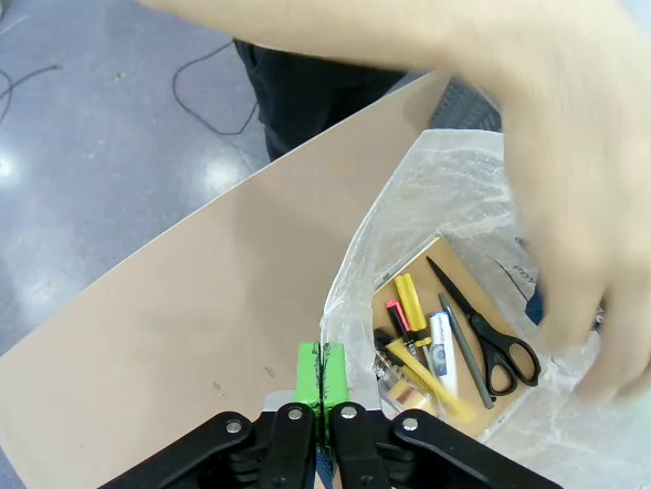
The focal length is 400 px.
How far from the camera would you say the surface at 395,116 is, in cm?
It's roughly 47.6 cm from the lens.

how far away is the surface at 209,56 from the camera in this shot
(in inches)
It's about 55.6 in away.

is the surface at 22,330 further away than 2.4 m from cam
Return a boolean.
False

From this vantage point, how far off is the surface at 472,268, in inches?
I'd estimate 16.4 in.

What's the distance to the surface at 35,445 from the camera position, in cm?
Somewhere near 35.0 cm.

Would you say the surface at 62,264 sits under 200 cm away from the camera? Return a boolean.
True

